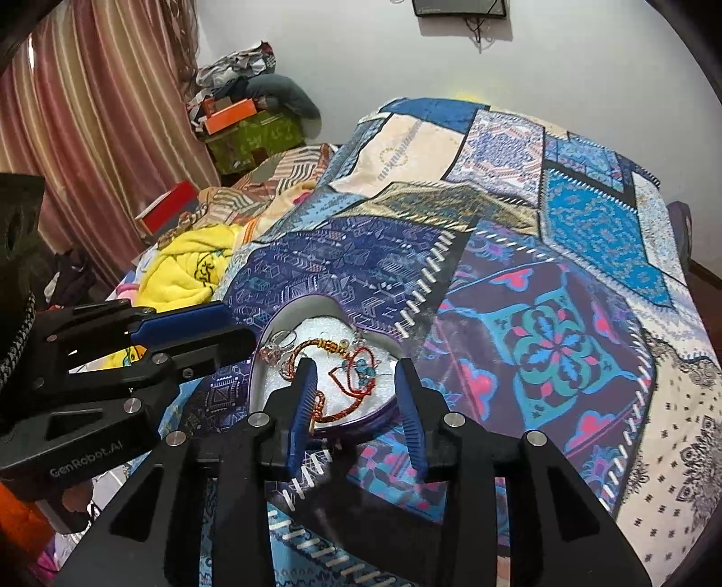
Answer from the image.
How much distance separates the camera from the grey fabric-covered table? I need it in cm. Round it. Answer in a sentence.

There isn't a grey fabric-covered table in this view.

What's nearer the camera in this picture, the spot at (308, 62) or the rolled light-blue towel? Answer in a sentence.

No rolled light-blue towel in view, so I can't say.

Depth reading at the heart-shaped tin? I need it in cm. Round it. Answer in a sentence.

The depth of the heart-shaped tin is 14 cm.

